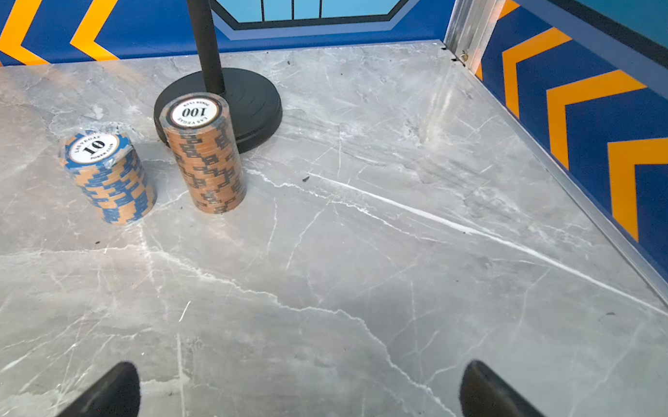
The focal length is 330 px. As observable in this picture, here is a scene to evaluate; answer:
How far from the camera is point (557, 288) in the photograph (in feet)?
0.703

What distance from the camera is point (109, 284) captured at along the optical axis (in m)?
0.183

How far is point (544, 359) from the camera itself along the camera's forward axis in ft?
0.614

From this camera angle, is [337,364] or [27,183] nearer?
[337,364]

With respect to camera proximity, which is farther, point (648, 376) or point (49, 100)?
point (49, 100)

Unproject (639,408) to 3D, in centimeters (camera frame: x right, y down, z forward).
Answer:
(14.4, 8.9, 17.8)

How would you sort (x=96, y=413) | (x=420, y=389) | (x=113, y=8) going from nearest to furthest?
(x=96, y=413) → (x=420, y=389) → (x=113, y=8)

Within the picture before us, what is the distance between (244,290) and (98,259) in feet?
0.316

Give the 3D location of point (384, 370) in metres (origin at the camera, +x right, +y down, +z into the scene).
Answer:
(0.024, 0.077, 0.173)

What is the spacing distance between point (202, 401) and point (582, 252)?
0.800 feet

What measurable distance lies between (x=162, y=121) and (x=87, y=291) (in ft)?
0.342

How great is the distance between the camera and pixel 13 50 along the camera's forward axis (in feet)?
1.114

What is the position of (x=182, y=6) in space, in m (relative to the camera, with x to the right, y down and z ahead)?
(-0.180, -0.224, 0.356)

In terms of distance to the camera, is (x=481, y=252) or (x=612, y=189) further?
(x=612, y=189)

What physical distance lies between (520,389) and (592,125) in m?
0.258

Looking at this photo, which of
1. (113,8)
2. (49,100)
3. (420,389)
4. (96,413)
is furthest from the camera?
(113,8)

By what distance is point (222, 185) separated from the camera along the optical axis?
0.207m

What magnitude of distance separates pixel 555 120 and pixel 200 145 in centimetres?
35.7

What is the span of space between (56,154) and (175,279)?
165mm

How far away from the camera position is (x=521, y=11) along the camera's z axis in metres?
0.380

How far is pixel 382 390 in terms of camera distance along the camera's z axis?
16.8cm

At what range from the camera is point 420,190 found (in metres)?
0.254

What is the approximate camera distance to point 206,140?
17.9 cm
